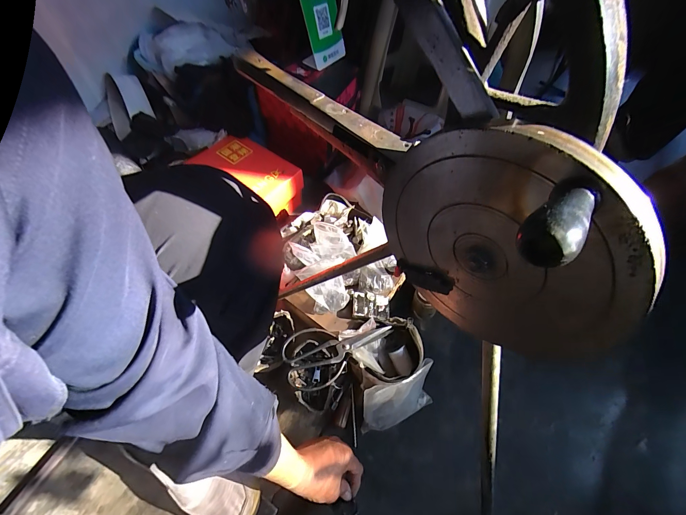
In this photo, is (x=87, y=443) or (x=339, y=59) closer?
(x=87, y=443)

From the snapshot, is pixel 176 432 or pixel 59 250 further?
pixel 176 432

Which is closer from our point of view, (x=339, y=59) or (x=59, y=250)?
(x=59, y=250)

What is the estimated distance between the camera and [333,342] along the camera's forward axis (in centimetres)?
53.5

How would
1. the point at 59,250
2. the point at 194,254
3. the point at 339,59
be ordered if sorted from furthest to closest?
the point at 339,59, the point at 194,254, the point at 59,250

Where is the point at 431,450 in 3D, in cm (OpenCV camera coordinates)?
(15.3, 33.2, 52.5)

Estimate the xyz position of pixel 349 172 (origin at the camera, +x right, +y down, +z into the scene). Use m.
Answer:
(0.020, -0.242, 0.869)

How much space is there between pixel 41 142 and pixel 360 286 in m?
0.52

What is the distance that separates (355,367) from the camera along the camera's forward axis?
1.684 ft

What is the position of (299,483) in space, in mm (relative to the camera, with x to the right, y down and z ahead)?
(-56, 292, 394)

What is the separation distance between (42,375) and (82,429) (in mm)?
91

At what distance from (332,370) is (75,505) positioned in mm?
436

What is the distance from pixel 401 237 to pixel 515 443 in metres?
0.50

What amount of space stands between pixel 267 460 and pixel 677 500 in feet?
2.20

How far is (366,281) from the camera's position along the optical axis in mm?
595

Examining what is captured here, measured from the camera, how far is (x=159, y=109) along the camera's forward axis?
2.451 feet

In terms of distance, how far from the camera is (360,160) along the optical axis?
0.975 ft

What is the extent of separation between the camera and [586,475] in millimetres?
519

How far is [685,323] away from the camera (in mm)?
820

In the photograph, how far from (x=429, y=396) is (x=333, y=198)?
46.0cm

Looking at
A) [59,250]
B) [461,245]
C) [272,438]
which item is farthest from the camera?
[272,438]

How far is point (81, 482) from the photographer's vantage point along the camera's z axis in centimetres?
48.0

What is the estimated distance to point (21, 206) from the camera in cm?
12.3
